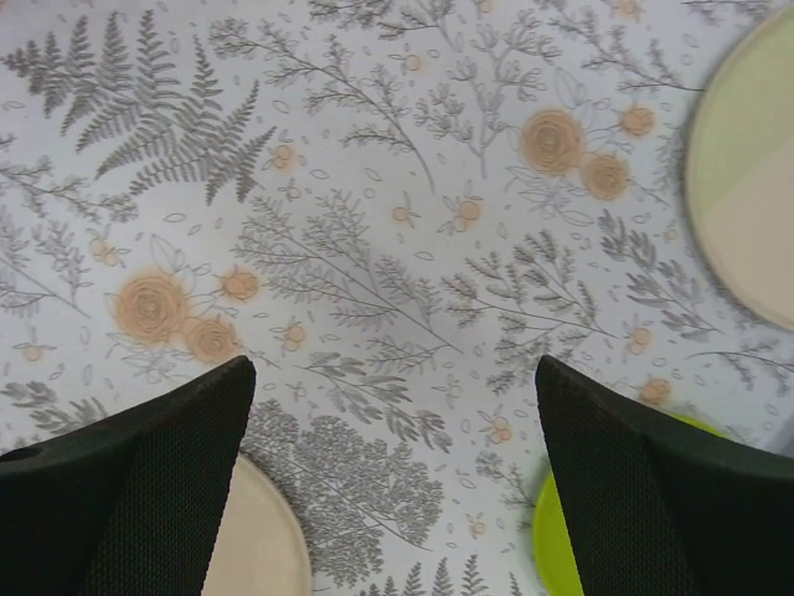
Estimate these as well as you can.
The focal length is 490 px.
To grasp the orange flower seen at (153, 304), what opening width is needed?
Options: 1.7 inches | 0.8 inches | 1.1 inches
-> 1.7 inches
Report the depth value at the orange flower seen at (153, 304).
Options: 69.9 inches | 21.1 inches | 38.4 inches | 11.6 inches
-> 11.6 inches
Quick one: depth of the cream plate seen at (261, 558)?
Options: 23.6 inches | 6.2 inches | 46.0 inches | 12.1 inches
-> 12.1 inches
